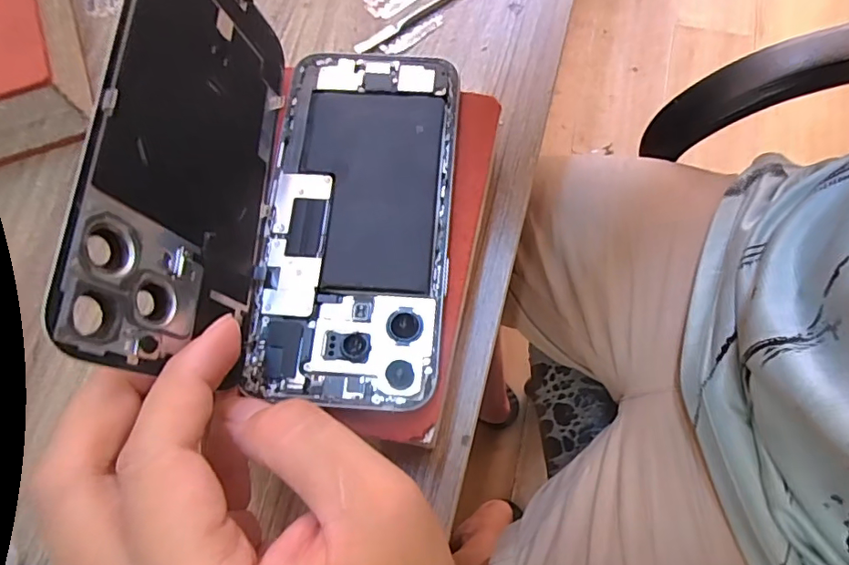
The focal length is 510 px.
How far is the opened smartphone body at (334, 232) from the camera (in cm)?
21.2
